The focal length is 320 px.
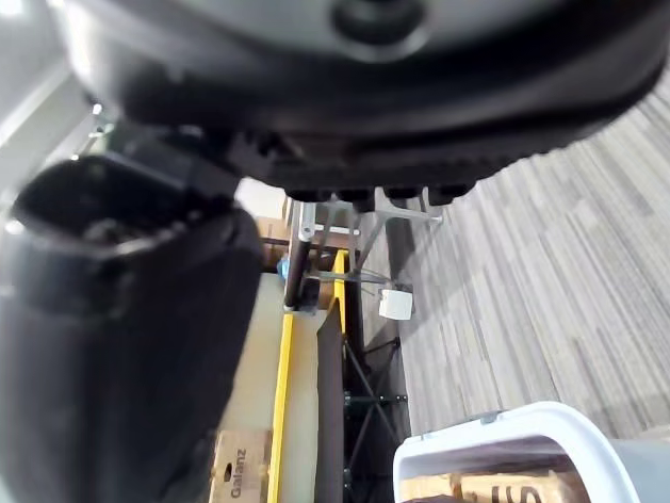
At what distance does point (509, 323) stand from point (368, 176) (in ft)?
3.762

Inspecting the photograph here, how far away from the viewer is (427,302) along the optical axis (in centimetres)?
154.0

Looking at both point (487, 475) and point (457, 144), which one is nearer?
point (457, 144)

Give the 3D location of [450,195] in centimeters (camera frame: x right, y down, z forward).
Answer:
(3.3, -1.6, 9.1)

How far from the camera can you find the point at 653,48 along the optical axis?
0.150 ft

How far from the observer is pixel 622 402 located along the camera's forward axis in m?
0.691

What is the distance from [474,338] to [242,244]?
1.297m

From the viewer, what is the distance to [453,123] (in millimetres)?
50

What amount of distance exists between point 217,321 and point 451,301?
4.632ft

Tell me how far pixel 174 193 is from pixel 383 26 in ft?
0.128

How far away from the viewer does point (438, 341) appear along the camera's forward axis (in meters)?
1.420

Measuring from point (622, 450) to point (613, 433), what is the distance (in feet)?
2.281

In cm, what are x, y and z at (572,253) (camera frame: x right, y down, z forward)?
(64.1, 0.5, 85.4)

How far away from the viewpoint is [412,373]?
160.5 centimetres

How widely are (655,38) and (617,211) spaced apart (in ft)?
3.124

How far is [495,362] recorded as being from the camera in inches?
42.30

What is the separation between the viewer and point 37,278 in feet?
0.136

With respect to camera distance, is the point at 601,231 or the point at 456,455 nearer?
the point at 456,455

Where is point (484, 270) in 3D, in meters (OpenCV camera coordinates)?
(0.554, 0.070, 1.180)

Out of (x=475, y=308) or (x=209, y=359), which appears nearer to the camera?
(x=209, y=359)

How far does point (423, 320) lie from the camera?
1.566 metres

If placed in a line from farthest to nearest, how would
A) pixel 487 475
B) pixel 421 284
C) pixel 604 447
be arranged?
pixel 421 284 → pixel 487 475 → pixel 604 447

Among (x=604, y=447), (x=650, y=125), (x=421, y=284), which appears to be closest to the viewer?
(x=604, y=447)
